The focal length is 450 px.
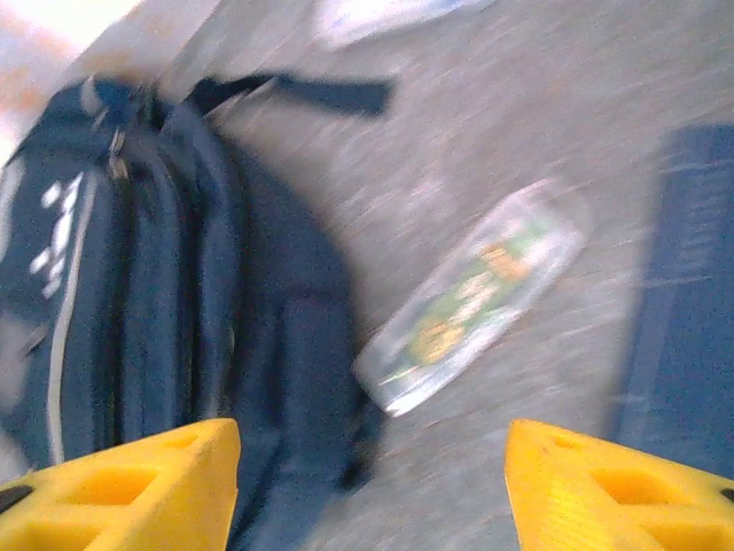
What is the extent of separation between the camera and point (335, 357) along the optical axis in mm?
237

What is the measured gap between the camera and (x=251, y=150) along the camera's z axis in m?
0.361

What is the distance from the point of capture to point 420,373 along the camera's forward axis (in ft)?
0.801

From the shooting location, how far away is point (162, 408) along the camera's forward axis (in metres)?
0.234

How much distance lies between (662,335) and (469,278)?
84 mm

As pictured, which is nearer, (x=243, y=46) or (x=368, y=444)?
(x=368, y=444)

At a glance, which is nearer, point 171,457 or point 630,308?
point 171,457

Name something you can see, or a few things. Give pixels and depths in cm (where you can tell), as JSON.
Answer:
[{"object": "backpack", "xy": [172, 264], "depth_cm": 24.7}, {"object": "clear packet", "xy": [470, 299]}]

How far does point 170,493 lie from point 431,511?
8.07 inches

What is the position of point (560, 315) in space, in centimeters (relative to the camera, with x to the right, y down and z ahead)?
(9.0, 2.1, 21.2)

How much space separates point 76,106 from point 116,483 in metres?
0.450

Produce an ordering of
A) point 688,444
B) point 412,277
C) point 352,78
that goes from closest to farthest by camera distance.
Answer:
point 688,444 → point 412,277 → point 352,78

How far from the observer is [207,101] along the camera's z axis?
35.2cm

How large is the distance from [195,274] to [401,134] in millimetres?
149

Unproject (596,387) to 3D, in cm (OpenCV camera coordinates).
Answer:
(10.1, 5.2, 20.0)

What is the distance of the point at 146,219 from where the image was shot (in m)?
0.270

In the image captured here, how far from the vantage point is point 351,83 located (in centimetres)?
30.7

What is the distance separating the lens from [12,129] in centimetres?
47.0
